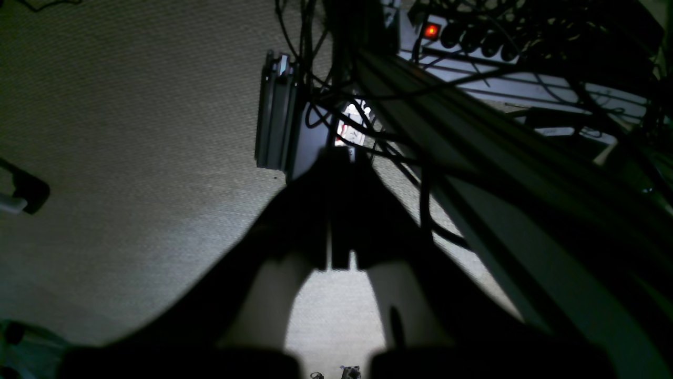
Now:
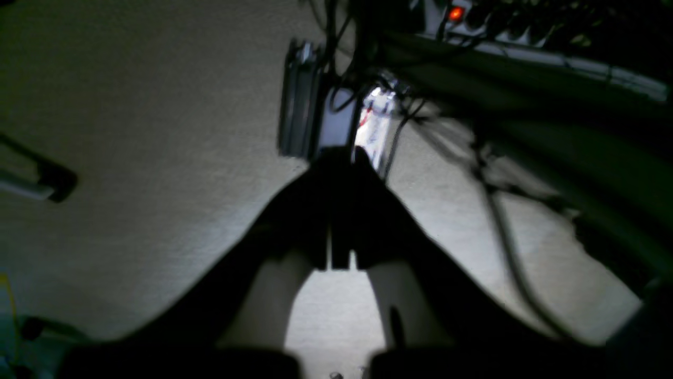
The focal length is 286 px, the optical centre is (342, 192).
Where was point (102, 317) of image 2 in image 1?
[78, 325]
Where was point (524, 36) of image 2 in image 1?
[499, 52]
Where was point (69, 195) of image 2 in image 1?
[42, 205]
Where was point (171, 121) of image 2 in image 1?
[145, 131]
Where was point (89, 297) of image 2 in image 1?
[63, 305]
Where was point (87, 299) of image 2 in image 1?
[61, 307]
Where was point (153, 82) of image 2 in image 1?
[125, 92]
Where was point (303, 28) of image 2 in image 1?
[280, 40]
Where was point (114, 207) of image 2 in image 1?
[87, 216]
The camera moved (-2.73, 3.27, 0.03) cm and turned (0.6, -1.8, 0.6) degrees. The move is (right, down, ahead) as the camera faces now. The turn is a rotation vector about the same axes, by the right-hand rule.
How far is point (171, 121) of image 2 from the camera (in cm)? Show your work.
In image 1: (145, 131)
Lens distortion: small
Corrected for the turn = (145, 131) rotated by (-0.6, 1.8, -0.6) degrees = (158, 137)
Disparity in y = 137 - 121 = 16 px
Pixels from centre = 137 - 192 = -55 px
Depth = (focal length * move down - pixels from centre * move ahead) / disparity = (286 * 3.27 - (-55) * 0.03) / 16 = (935.22 - (-1.65)) / 16 = 936.87 / 16 = 58.6 cm
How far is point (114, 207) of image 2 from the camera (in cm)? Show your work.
In image 1: (87, 216)
Lens distortion: small
Corrected for the turn = (87, 216) rotated by (-0.6, 1.8, -0.6) degrees = (103, 221)
Disparity in y = 221 - 207 = 14 px
Pixels from centre = 221 - 192 = 29 px
Depth = (focal length * move down - pixels from centre * move ahead) / disparity = (286 * 3.27 - 29 * 0.03) / 14 = (935.22 - 0.87) / 14 = 934.35 / 14 = 66.7 cm
